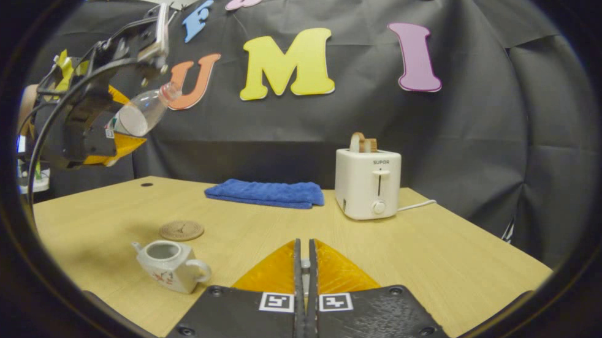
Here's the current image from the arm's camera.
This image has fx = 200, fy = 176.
camera-to-spot at pixel [227, 109] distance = 29.4 in
spatial distance the round coaster at pixel [181, 230] to the white toaster at pixel [367, 184] = 16.0 in
farther one between the white teapot at pixel [170, 265] and the folded blue towel at pixel [265, 192] = The folded blue towel
